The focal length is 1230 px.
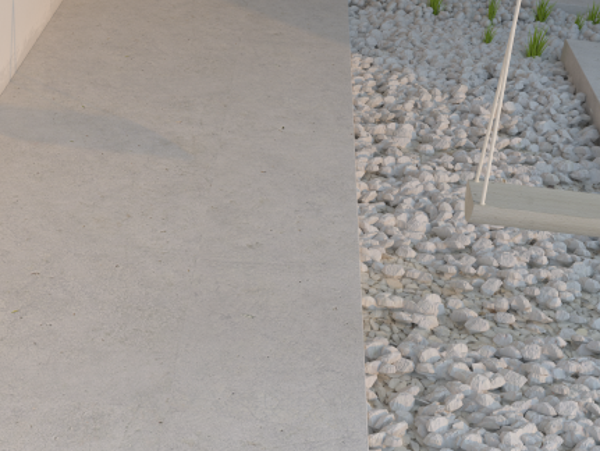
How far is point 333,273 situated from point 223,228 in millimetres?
329

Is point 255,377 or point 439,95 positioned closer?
point 255,377

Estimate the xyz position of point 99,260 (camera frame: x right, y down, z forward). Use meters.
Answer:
(-0.47, 0.08, 2.91)

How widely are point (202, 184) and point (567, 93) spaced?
1.57 meters

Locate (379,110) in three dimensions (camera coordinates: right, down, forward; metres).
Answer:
(0.26, -0.38, 4.10)

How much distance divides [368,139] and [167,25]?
105 centimetres

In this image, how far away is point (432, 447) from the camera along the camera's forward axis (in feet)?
8.14

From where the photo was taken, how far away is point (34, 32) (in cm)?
415

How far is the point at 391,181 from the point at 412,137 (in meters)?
0.40

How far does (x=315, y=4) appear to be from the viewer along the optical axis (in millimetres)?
4957

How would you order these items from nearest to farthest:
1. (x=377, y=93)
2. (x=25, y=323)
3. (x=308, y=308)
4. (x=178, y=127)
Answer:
(x=25, y=323) < (x=308, y=308) < (x=178, y=127) < (x=377, y=93)

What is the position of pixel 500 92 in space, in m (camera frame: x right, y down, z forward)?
(0.40, -0.26, 2.44)

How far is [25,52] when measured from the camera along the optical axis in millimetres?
4044

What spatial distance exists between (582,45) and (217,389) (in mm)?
2726

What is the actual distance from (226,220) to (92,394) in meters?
0.85

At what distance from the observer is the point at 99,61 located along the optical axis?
13.4 ft

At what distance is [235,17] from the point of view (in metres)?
4.69

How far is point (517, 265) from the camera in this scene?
10.5ft

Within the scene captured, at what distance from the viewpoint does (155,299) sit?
9.12 ft

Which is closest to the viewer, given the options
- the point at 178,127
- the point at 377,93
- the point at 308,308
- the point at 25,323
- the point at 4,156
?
the point at 25,323

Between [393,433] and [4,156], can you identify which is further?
[4,156]

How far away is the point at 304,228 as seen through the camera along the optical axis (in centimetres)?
318

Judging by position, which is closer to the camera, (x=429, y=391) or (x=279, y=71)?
(x=429, y=391)
